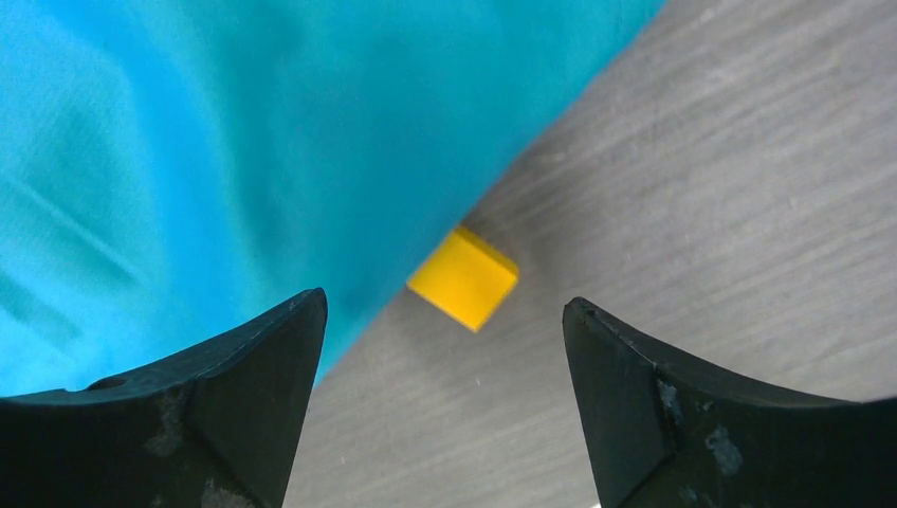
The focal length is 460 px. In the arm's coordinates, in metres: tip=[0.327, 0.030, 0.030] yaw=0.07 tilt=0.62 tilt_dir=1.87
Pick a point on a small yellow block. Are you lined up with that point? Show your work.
Small yellow block: at (463, 277)
Where the gripper would land if lowered vertically: (445, 300)
Error right in the image ≈ 0.007 m
Error up in the image ≈ 0.009 m
Image right, in the arm's axes = (cos(yaw), sin(yaw)) = (cos(0.07), sin(0.07)) = (0.998, 0.070)
Image up, in the arm's axes = (-sin(yaw), cos(yaw)) = (-0.070, 0.998)
Move = error right × image right + error up × image up = 0.007 × (0.998, 0.070) + 0.009 × (-0.070, 0.998) = (0.006, 0.009) m
Goal = tip + move = (0.327, 0.030) + (0.006, 0.009) = (0.333, 0.039) m
Distance to move = √(0.006² + 0.009²) = 0.011 m
Lined up (within 0.02 m)? 0.011 < 0.02, so yes
